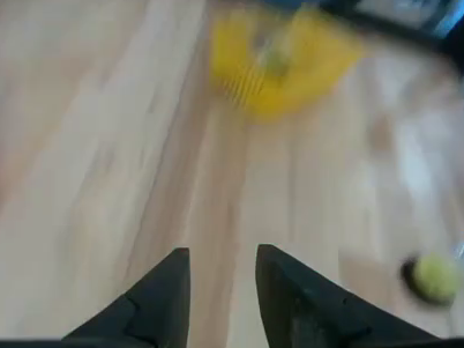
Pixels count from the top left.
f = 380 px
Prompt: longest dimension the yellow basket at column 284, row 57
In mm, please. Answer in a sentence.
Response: The object referred to as the yellow basket at column 284, row 57 is roughly 154 millimeters long.

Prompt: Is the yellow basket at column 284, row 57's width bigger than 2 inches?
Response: yes

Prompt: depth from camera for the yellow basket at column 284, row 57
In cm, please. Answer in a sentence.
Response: The distance from the camera to the yellow basket at column 284, row 57 is 42.3 centimeters.

